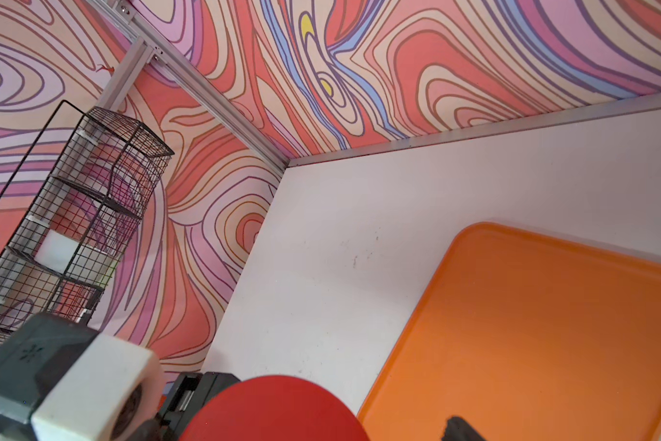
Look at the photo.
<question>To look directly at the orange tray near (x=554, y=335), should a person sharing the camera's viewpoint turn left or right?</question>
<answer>right</answer>
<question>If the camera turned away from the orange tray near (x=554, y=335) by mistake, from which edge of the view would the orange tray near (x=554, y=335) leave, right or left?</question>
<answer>right</answer>
